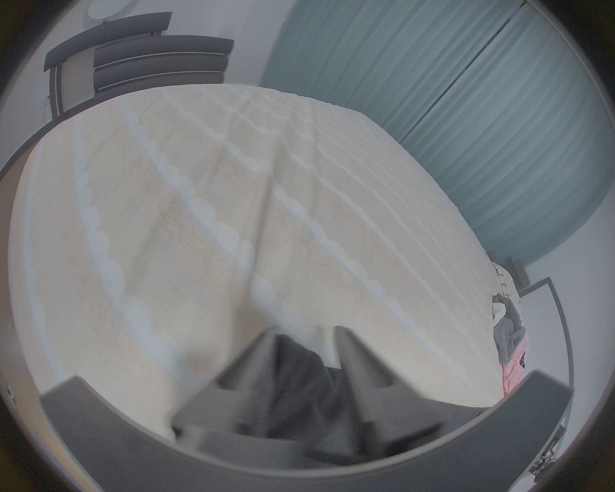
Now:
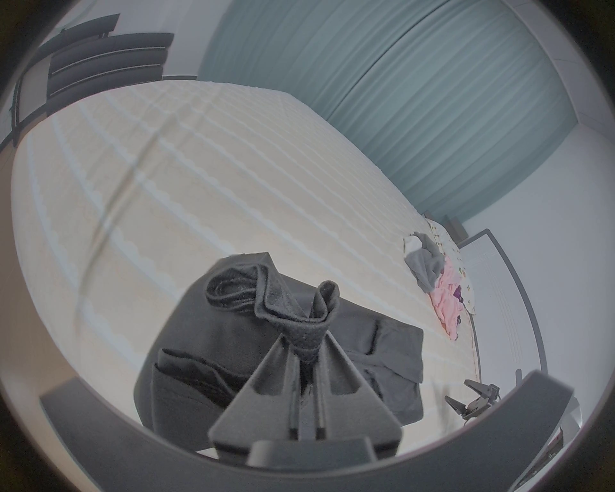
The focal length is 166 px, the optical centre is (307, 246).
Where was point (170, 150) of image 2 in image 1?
[301, 222]
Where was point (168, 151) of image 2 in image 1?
[299, 224]
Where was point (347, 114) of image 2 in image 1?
[420, 139]
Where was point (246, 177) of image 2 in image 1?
[402, 270]
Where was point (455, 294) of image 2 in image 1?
[521, 361]
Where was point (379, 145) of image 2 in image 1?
[451, 176]
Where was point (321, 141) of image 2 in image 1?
[417, 181]
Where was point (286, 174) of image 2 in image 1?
[424, 251]
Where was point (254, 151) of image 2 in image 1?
[391, 214]
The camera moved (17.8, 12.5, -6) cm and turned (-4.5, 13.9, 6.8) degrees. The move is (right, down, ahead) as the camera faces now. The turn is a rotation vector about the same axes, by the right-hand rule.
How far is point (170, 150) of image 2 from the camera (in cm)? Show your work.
In image 1: (301, 222)
Lens distortion: too large to triangulate
Estimated depth ≈ 19.7 cm
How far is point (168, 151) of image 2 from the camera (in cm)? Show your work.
In image 1: (299, 224)
Lens distortion: too large to triangulate
Estimated depth ≈ 19.4 cm
